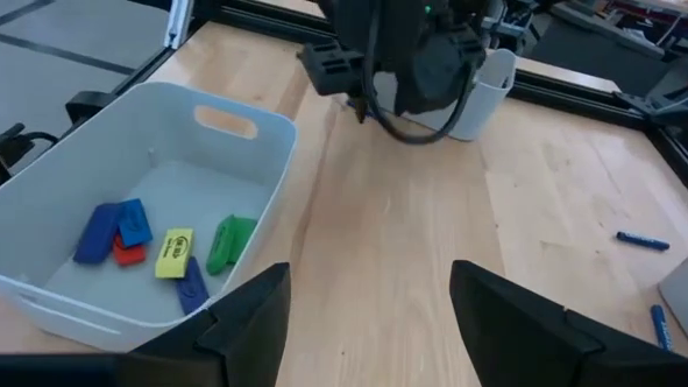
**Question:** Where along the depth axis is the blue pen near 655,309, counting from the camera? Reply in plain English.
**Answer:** Depth: 13.5 in.

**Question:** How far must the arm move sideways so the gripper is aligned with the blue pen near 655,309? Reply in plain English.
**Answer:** Around 11.3 in right.

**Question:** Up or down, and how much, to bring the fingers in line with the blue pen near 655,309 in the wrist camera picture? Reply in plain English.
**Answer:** 5.9 in down relative to the gripper axis.

